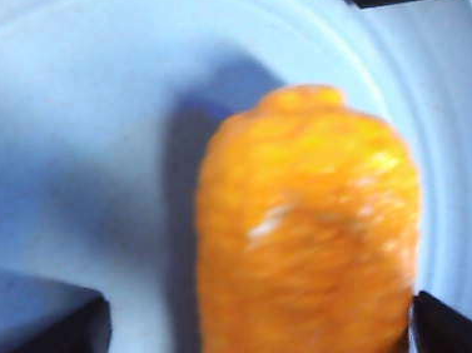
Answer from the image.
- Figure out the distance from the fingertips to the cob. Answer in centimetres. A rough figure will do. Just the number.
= 2
